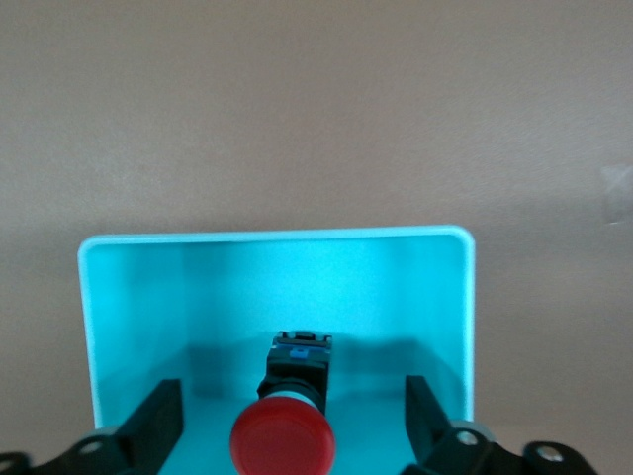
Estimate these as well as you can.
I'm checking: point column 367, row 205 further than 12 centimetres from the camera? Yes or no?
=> Yes
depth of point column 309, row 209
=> It's roughly 20.6 centimetres from the lens.
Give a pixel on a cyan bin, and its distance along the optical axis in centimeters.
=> column 276, row 240, 20.8 centimetres
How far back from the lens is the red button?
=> Its depth is about 13.4 centimetres.
